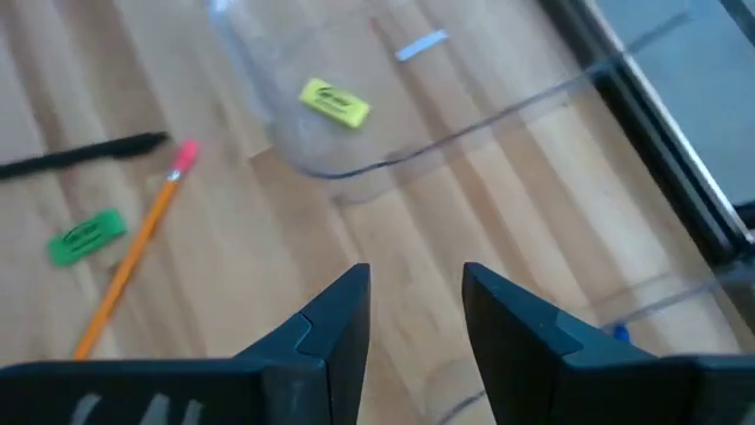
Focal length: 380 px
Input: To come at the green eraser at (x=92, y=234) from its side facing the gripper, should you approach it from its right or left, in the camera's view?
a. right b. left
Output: a
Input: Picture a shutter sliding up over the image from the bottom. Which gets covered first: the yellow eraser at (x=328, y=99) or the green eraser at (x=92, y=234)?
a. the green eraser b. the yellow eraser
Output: a
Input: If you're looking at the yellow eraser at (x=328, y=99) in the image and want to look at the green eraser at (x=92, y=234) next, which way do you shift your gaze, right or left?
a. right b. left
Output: b
